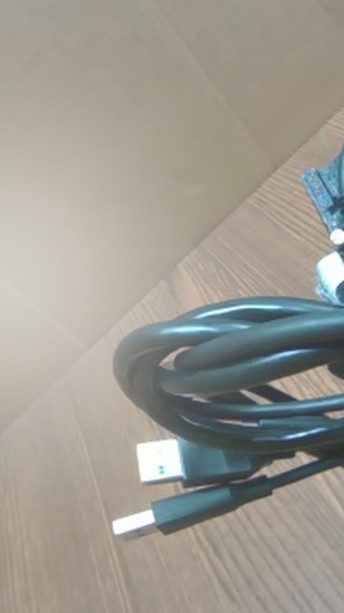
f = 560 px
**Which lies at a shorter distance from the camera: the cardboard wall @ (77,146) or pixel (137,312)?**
The cardboard wall @ (77,146)

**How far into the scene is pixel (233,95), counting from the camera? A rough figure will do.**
732 millimeters

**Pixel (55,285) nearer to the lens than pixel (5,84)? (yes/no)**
No

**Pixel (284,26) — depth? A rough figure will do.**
712 millimeters

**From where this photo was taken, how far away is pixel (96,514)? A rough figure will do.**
607 millimeters

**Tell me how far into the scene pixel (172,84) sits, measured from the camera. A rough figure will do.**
699 millimeters

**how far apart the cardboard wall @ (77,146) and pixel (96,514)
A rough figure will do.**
440 millimeters

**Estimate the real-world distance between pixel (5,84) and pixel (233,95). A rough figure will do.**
287 millimeters

